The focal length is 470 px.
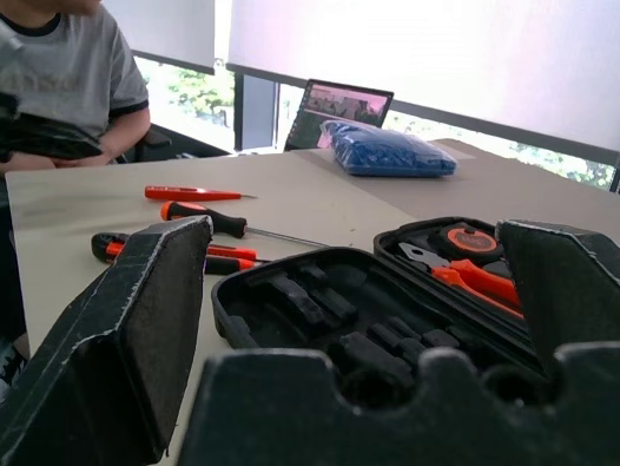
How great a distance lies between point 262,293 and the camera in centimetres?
33.7

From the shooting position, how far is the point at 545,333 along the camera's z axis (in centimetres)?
8.2

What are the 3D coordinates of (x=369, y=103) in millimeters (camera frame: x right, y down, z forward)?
(143, -311, 1102)

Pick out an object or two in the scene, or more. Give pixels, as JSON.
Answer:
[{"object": "seated person", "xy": [35, 67]}]

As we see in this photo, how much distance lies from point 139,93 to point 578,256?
100.2 cm

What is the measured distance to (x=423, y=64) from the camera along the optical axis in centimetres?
107.7

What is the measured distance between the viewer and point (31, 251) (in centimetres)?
39.9

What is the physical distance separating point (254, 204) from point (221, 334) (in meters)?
0.263

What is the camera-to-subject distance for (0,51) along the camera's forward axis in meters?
0.447

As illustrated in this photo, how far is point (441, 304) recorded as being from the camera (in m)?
0.319

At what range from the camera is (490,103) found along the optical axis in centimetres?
95.9

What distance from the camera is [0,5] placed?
31.67 inches

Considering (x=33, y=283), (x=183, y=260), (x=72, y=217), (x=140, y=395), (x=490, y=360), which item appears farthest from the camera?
(x=72, y=217)

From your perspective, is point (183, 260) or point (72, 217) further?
point (72, 217)

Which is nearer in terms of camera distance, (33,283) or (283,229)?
(33,283)

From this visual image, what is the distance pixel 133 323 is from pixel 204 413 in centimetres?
2.1

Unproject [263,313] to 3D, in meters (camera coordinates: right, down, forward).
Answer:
(-0.032, 0.055, 0.328)

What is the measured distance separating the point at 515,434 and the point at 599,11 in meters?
0.981
